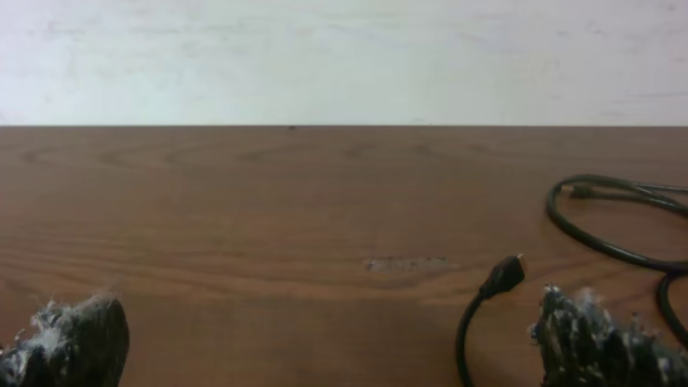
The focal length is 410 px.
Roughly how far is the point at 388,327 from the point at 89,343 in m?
0.249

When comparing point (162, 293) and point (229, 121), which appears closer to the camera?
point (162, 293)

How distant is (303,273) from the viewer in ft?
1.147

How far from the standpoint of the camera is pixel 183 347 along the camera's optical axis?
0.285 m

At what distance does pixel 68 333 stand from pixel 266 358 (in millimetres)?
223

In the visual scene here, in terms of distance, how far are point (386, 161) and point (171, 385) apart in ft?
1.157

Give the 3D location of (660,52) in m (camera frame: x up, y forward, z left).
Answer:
(0.188, 0.560, -0.420)

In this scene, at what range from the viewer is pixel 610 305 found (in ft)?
1.055

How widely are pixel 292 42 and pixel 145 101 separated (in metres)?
0.244

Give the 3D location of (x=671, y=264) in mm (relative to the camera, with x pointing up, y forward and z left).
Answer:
(-60, 358, -277)

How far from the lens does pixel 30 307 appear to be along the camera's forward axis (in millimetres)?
313

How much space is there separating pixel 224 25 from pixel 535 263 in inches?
18.69

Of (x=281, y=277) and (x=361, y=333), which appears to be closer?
(x=361, y=333)

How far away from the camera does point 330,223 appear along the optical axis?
0.412m

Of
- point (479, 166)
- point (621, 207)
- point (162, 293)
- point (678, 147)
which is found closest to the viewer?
point (162, 293)

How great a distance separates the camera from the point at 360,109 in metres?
0.600

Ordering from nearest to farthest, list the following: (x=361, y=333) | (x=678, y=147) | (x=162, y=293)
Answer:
(x=361, y=333) < (x=162, y=293) < (x=678, y=147)

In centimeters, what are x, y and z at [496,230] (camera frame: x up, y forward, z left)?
(-3.6, 40.1, -14.6)

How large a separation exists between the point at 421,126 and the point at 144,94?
0.418 m

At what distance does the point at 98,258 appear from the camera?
1.191 ft

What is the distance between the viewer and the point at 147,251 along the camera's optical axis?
372 mm

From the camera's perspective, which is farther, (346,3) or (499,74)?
(499,74)

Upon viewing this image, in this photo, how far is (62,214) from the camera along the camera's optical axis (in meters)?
0.424
